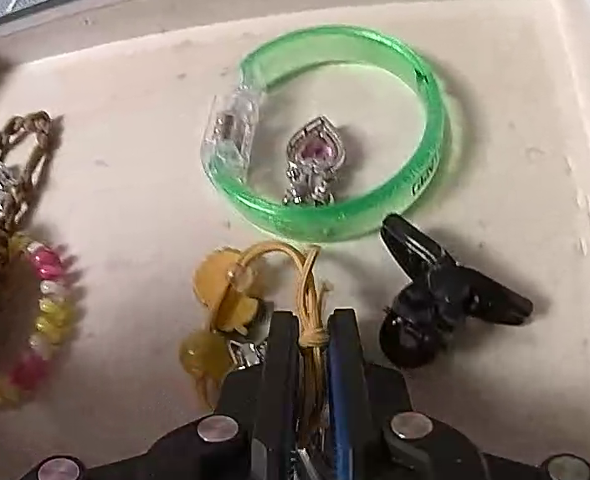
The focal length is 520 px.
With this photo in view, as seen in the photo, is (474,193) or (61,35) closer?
(474,193)

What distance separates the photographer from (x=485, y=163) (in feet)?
0.474

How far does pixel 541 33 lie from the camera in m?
0.159

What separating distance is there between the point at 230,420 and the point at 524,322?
0.081 m

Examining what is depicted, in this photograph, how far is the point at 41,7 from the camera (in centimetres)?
20.1

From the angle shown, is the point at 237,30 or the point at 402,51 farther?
the point at 237,30

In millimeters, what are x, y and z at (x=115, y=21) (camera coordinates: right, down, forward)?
(-80, -95, 204)

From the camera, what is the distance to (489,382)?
120 millimetres

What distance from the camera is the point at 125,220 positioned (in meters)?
0.169

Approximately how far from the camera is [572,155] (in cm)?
13.8

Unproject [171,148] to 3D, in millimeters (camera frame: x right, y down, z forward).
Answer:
(-44, -32, 177)

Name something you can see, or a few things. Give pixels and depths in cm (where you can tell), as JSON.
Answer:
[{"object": "black hair clip", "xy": [438, 291], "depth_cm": 11.5}, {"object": "silver pendant", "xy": [315, 153], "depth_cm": 15.2}, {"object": "yellow cord hair tie", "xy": [236, 287]}, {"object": "braided beige band", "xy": [28, 137]}]

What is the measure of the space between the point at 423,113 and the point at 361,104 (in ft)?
0.069

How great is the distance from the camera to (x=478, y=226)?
13.7 centimetres

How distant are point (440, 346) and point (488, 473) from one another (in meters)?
0.056

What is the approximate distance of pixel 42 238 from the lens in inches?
6.94

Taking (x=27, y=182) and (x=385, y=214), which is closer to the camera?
(x=385, y=214)

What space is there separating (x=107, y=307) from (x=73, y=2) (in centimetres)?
13.8
